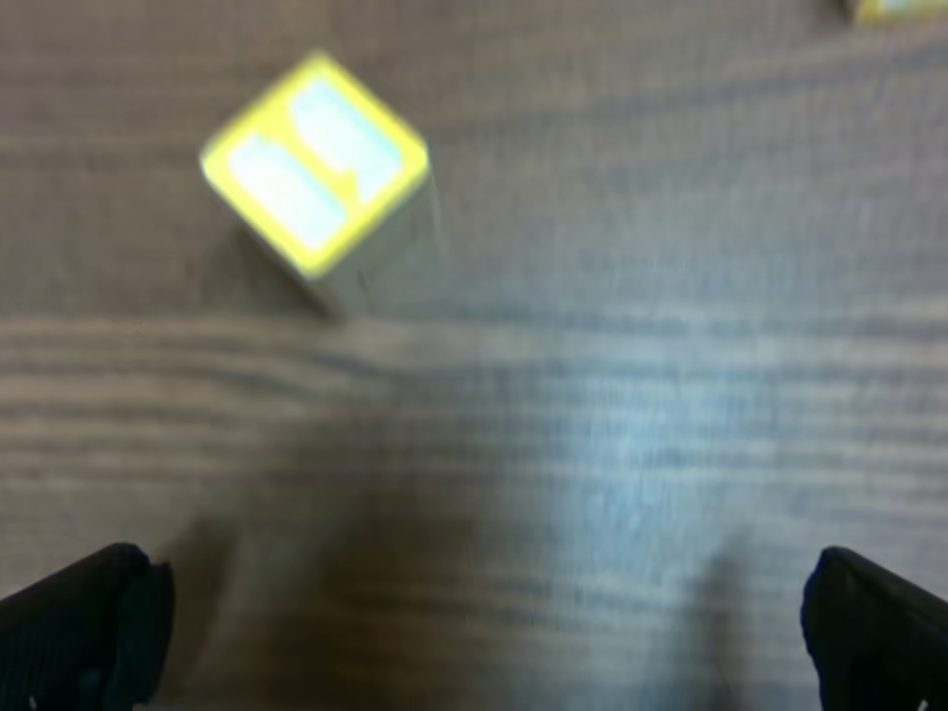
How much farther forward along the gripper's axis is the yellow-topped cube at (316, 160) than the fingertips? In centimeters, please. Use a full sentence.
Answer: Projected onto the approach axis, the distance from the fingertips to the yellow-topped cube at (316, 160) comes to 4.2 centimetres.
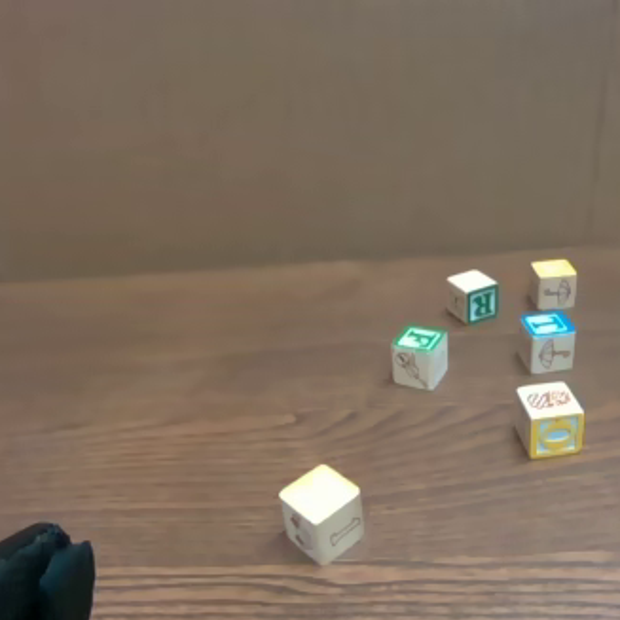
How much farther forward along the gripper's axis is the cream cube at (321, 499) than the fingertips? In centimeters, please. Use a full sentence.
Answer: Projected onto the approach axis, the distance from the fingertips to the cream cube at (321, 499) comes to 16.3 centimetres.
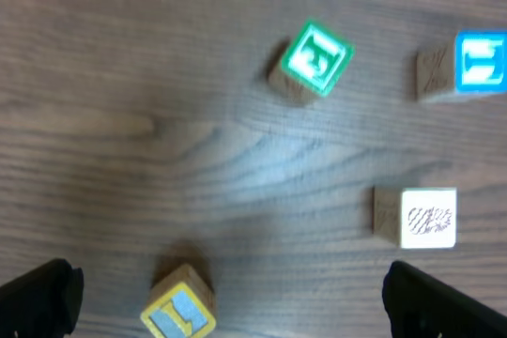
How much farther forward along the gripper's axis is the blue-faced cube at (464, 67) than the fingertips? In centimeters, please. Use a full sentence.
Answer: Projected onto the approach axis, the distance from the fingertips to the blue-faced cube at (464, 67) comes to 9.6 centimetres.
